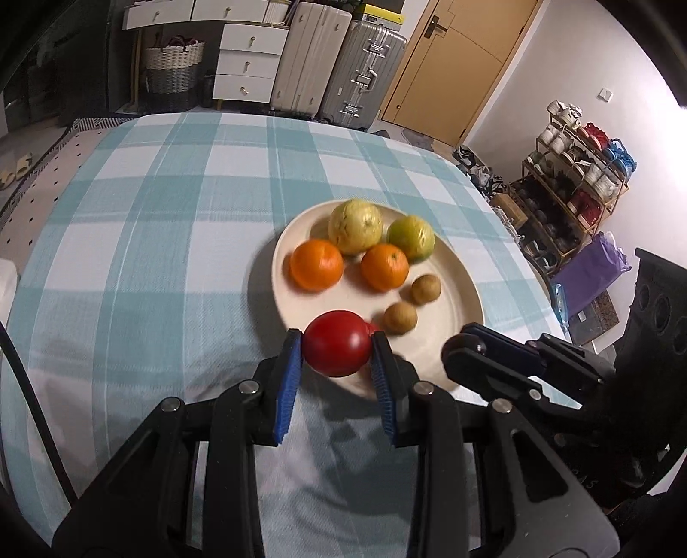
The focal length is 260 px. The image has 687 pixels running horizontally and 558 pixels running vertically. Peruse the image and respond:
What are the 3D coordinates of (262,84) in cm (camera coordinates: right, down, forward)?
(-41.8, -103.3, 117.8)

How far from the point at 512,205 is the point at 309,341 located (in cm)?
173.5

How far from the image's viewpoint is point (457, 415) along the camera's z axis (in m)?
0.065

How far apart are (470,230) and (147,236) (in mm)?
416

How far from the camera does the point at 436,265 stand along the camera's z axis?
27.4cm

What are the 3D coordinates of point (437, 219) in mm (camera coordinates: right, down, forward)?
(143, -70, 352)

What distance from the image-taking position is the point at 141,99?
1038 mm

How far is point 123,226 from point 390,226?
0.847 feet

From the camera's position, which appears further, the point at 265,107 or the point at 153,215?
the point at 265,107

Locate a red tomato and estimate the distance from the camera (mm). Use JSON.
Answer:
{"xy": [337, 343], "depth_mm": 111}

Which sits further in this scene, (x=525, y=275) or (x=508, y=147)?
(x=508, y=147)

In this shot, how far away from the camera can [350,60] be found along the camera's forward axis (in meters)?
1.119

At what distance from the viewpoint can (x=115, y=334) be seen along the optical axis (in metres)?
0.136

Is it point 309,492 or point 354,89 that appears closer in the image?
point 309,492

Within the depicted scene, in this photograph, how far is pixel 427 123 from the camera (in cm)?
201.9

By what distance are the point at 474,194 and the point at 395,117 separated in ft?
6.182

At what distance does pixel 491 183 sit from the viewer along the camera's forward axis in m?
1.686

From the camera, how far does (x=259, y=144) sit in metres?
0.327

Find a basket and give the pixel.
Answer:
[171, 64]

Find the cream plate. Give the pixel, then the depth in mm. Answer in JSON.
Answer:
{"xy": [464, 300], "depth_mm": 246}
